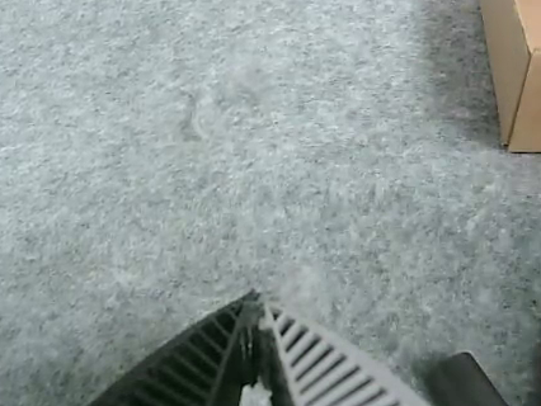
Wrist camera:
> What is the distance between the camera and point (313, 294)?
21.3 cm
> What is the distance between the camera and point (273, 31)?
33.1 cm
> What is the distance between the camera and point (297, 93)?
29.1 cm
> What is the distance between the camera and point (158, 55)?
33.2 cm
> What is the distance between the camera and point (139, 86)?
31.5 cm
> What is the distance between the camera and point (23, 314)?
23.0 cm
